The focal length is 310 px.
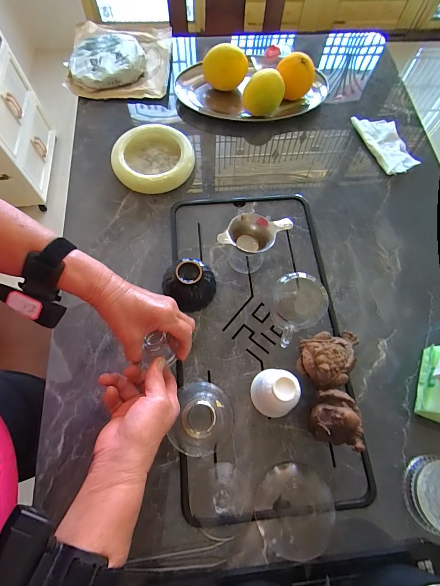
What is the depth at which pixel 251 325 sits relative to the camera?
0.494 meters

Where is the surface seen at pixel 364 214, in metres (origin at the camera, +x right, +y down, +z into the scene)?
(0.282, -0.153, 0.593)

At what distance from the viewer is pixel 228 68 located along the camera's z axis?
25.19 inches

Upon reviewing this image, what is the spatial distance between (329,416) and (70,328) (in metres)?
0.396

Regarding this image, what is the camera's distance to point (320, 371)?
1.375 feet

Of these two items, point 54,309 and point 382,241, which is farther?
point 382,241

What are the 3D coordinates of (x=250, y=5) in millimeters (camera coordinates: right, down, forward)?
(179, -1683, 1792)

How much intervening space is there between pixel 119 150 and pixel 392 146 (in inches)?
22.07

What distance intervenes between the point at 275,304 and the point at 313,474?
9.76 inches

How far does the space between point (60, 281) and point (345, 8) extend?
99.32 inches

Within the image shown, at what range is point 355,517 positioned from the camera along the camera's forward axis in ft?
1.580

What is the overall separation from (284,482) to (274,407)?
10.3 cm

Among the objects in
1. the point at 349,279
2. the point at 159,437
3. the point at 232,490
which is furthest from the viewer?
the point at 349,279

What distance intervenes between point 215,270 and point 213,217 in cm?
11.3

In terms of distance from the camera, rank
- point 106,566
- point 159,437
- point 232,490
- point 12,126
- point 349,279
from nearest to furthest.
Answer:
point 106,566 → point 159,437 → point 232,490 → point 349,279 → point 12,126

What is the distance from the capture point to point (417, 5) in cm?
193.5

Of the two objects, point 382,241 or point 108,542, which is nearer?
point 108,542

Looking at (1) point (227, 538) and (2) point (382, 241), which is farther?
(2) point (382, 241)

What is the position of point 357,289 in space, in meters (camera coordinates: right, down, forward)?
(0.236, -0.005, 0.520)

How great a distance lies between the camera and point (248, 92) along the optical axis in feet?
2.113

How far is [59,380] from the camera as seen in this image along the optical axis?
1.473 ft

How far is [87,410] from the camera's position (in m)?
0.438

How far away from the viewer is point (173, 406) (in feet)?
1.161
